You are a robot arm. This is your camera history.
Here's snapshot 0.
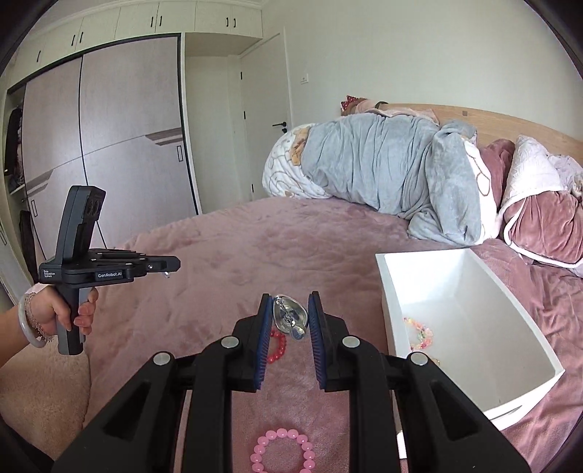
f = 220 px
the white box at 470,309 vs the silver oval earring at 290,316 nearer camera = silver oval earring
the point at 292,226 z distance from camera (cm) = 77.3
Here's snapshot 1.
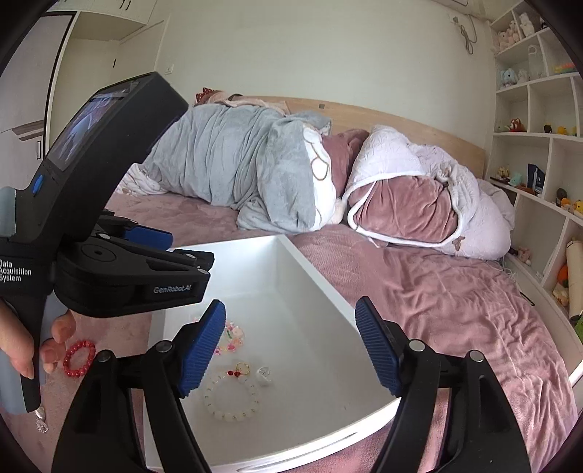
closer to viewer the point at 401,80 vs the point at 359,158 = point at 359,158
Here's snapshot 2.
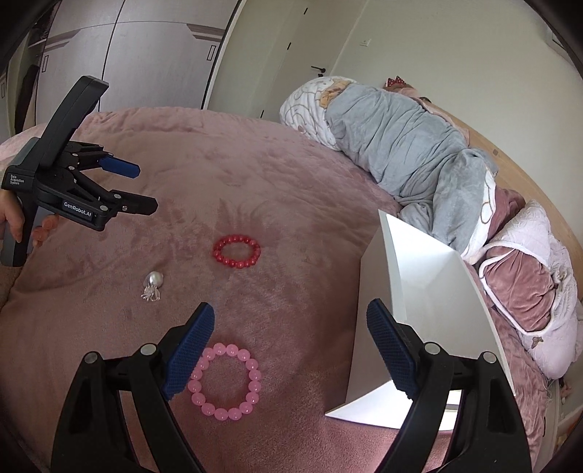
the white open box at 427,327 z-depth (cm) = 29.8
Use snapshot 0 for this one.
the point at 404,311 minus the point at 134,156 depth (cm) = -104.0
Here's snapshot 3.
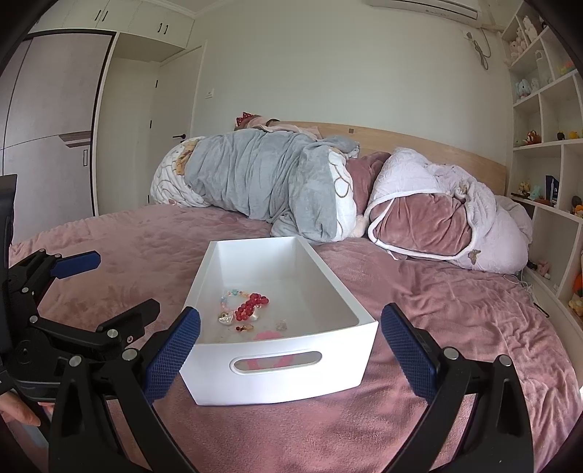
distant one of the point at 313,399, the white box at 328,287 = white box at 328,287
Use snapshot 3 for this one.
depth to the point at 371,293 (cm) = 45.3
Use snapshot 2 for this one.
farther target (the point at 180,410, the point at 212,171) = point at 212,171
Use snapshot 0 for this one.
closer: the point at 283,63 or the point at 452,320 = point at 452,320
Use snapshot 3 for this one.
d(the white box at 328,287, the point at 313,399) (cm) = 14.1
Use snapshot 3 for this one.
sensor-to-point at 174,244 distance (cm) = 65.0
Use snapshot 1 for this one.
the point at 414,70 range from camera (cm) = 86.3
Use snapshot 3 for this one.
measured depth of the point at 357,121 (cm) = 119.9
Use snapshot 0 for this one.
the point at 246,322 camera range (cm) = 9.6
